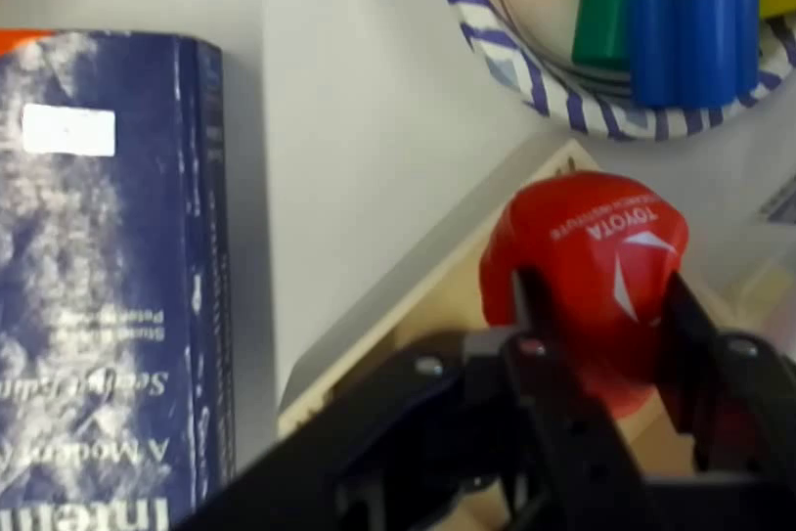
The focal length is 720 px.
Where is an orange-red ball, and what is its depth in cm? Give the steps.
Pixel: (584, 247)
Endpoints: (505, 209), (656, 320)
Size in the image = √((656 − 505)² + (320 − 209)²) = 187 px
Real size ≈ 4.2 cm
Distance = focal length × real size ÷ size in the image = 720 × 4.2 ÷ 187 = 16.2 cm
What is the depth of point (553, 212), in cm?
16.1
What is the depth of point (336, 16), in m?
0.266
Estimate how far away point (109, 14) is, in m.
0.255
